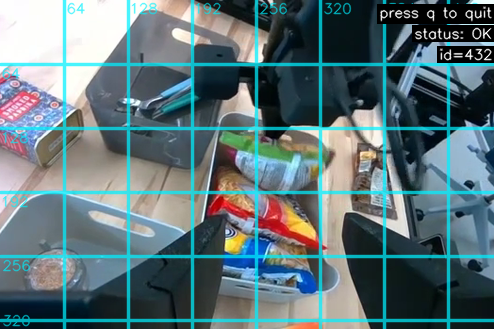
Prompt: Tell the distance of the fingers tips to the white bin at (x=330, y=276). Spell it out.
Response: Twenty-two centimetres.

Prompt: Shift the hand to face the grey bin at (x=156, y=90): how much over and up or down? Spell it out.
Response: Left sixteen centimetres / up two centimetres.

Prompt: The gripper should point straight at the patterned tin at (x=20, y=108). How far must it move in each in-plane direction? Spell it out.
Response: Left twenty-five centimetres / up one centimetre.

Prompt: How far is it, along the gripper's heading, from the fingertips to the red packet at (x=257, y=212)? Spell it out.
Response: Fifteen centimetres.

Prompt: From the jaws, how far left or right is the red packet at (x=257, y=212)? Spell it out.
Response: Left one centimetre.

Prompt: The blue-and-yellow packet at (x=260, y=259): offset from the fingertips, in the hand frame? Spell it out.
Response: Left one centimetre / down ten centimetres / forward twelve centimetres.

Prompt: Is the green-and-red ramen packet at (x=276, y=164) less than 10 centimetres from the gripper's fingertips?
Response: Nope.

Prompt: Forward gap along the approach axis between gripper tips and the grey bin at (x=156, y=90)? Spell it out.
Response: Thirty-six centimetres.

